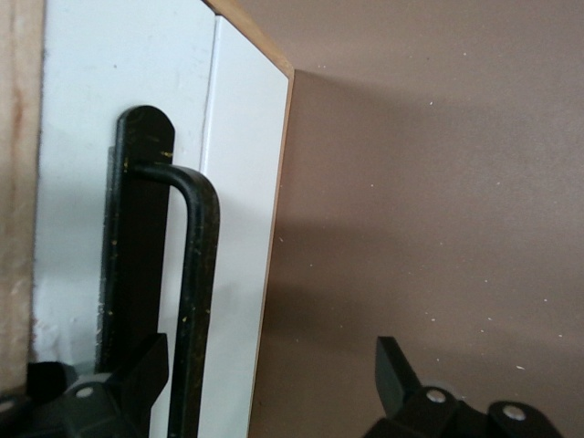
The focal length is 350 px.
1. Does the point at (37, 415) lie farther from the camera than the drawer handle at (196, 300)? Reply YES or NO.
NO.
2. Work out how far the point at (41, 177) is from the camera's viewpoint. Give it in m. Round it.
0.10 meters.
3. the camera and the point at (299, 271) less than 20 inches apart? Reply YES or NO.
YES.
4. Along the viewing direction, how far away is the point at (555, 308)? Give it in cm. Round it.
23 centimeters.
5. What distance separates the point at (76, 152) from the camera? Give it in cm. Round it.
11 centimeters.
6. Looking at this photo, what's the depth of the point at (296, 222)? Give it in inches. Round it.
11 inches.
